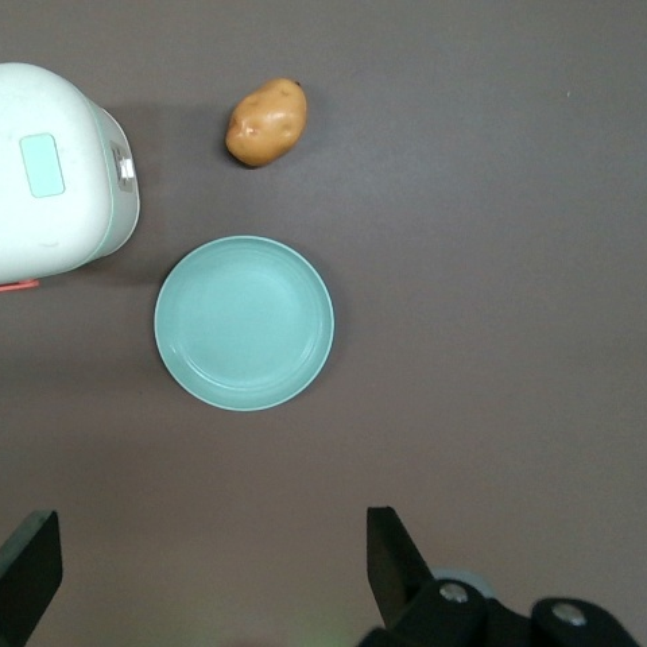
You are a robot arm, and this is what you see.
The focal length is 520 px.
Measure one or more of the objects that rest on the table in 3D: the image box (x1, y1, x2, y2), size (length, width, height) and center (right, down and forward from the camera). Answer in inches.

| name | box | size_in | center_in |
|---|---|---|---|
| turquoise plate | [155, 236, 334, 411] | [7.6, 7.6, 0.7] | [-3.5, 0.1, 23.0] |

